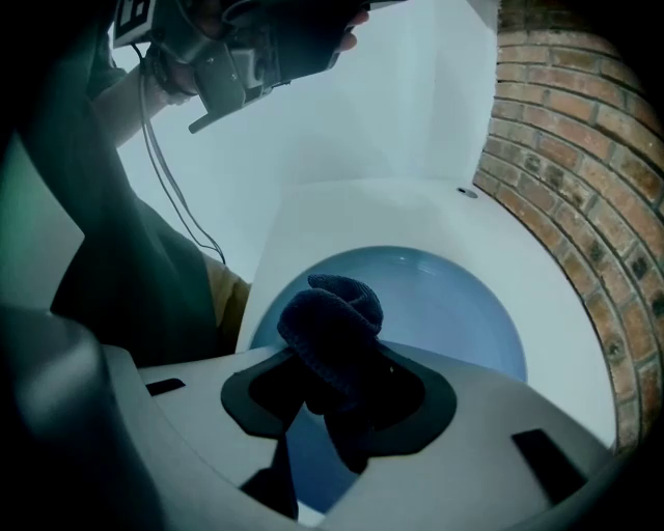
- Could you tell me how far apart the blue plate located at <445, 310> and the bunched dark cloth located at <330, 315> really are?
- 5.6 inches.
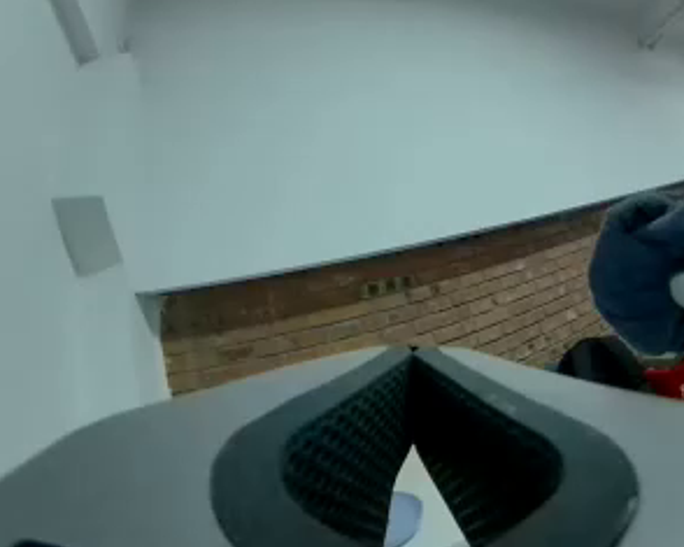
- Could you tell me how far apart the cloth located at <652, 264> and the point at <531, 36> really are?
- 90.5 inches.
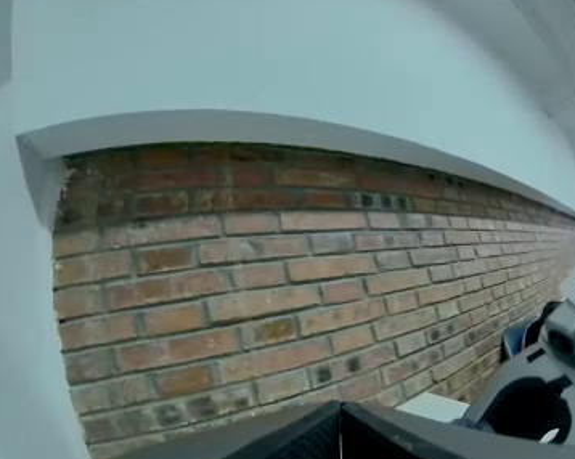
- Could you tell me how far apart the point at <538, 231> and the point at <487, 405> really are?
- 67.2 inches.
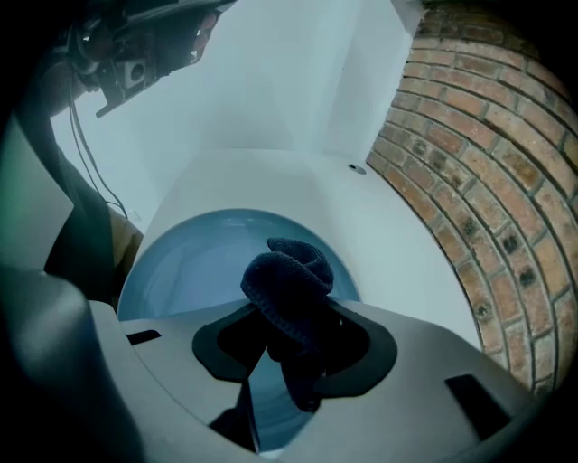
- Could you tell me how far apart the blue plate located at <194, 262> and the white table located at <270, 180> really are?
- 8.4 inches.
